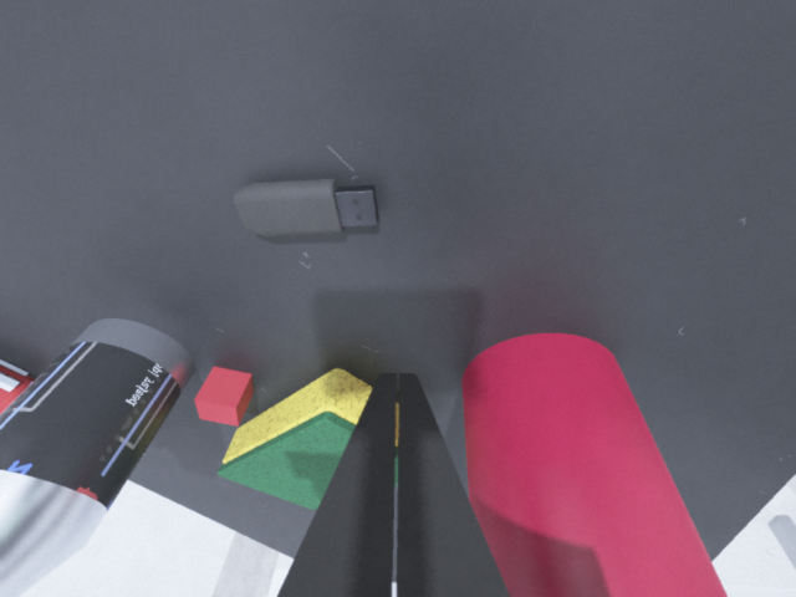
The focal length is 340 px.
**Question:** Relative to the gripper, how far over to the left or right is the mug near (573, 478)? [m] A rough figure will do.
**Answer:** right by 0.05 m

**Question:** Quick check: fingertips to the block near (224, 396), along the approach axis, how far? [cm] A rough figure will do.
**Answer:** ~4 cm

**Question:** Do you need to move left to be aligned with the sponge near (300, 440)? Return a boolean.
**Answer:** true

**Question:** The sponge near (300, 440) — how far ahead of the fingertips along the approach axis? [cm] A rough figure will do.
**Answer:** ~2 cm

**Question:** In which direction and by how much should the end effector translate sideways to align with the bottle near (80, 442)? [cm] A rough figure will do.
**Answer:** left by 12 cm

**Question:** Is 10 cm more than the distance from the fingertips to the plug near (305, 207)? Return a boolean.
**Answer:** true

